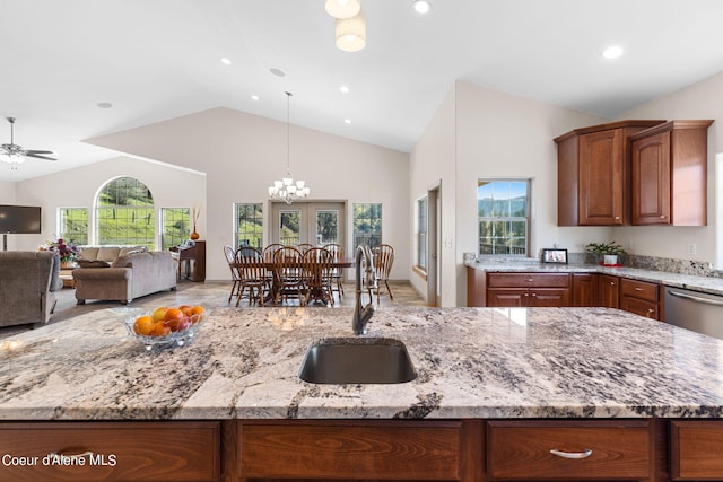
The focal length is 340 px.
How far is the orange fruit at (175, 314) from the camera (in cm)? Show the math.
Edge pixels: (163, 319), (184, 314)
Real size: about 6.9 cm
Size in the image = sqrt((184 - 163)^2 + (319 - 314)^2) = 22 px
Distance from the camera = focal length * real size / size in the image = 340 * 6.9 / 22 = 106.6 cm
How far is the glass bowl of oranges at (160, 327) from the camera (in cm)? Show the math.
Edge pixels: (125, 323), (205, 313)
Real size: about 25.9 cm
Size in the image = sqrt((205 - 125)^2 + (323 - 313)^2) = 81 px
Distance from the camera = focal length * real size / size in the image = 340 * 25.9 / 81 = 108.7 cm
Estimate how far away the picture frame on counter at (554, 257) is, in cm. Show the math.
Edge pixels: (541, 255), (568, 256)
Real size: about 30.7 cm
Size in the image = sqrt((568 - 541)^2 + (256 - 255)^2) = 27 px
Distance from the camera = focal length * real size / size in the image = 340 * 30.7 / 27 = 386.6 cm
